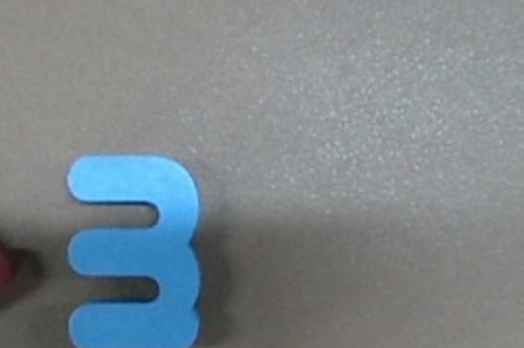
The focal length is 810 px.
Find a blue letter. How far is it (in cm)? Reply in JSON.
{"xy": [157, 251], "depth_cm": 14.5}
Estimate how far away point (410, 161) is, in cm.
15.2
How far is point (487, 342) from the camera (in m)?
0.154
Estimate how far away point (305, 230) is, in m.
0.153
